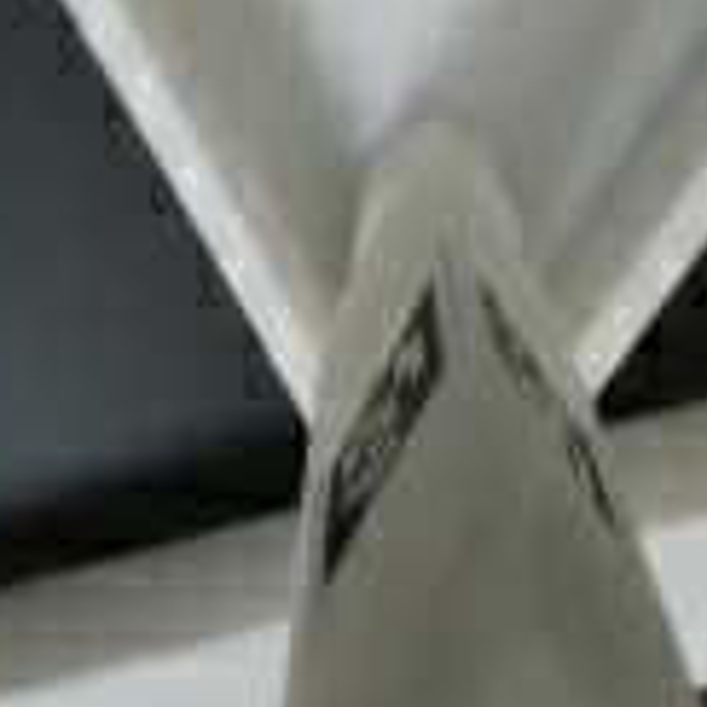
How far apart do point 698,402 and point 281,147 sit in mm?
93

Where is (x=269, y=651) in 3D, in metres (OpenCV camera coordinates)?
(-0.016, 0.033, 0.181)

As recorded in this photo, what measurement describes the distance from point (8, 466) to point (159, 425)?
33 millimetres

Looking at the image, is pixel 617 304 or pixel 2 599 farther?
pixel 2 599

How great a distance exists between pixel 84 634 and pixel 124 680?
1.5cm

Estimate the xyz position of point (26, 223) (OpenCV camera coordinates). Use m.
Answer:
(-0.067, -0.015, 0.192)

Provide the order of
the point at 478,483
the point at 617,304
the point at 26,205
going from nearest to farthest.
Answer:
the point at 478,483 → the point at 617,304 → the point at 26,205

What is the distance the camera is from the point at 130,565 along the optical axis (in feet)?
0.663

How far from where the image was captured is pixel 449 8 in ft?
0.590

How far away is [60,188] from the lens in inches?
7.50

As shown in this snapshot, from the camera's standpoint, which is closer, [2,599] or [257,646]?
[257,646]

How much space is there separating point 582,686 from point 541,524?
0.011 m

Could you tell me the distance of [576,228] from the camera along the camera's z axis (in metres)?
0.187

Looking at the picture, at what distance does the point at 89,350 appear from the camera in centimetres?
19.7

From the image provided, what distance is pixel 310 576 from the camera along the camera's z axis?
9.9 cm

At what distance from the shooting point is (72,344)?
197 millimetres

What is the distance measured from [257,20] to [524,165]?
5.6 centimetres

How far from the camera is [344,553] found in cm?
9.2

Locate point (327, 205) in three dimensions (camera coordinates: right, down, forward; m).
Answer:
(-0.005, -0.017, 0.187)

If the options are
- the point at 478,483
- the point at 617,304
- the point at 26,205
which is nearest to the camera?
the point at 478,483

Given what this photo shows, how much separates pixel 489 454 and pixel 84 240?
0.438ft

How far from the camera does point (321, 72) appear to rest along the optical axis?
183 millimetres

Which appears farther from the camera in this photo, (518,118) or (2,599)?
(2,599)
